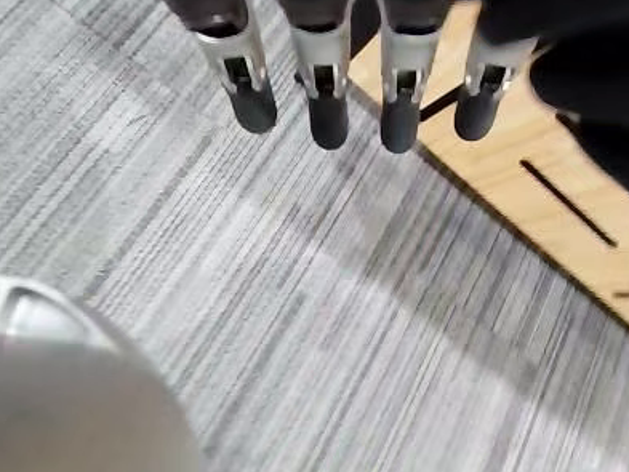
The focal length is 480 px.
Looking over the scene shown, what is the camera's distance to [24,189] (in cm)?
50.7

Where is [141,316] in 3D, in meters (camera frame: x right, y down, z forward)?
(-0.172, 0.082, 0.515)

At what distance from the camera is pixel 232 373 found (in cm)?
53.2

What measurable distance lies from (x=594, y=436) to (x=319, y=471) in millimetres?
482

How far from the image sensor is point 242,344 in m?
0.540

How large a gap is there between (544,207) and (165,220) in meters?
0.440

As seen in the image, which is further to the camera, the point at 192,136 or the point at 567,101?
the point at 192,136

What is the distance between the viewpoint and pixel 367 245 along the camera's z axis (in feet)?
2.038

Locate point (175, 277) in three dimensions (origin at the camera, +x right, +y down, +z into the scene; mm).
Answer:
(-144, 44, 531)

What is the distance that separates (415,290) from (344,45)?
52.6 cm

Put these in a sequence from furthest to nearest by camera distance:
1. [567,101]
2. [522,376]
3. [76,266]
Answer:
[522,376] → [76,266] → [567,101]

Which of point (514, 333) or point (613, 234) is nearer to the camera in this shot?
point (613, 234)

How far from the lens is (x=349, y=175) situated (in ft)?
2.072

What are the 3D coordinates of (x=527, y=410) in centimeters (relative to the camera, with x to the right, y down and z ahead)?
(31.9, 26.1, 67.6)

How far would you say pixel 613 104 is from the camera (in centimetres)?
7.1

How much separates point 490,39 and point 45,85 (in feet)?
1.788

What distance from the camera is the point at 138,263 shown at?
1.717 ft

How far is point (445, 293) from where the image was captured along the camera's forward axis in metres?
0.656

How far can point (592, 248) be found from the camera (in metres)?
0.574

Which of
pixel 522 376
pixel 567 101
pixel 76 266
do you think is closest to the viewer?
pixel 567 101

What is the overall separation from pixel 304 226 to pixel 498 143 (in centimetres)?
24.6

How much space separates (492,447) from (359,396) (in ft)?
0.747

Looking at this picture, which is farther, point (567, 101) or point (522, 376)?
point (522, 376)
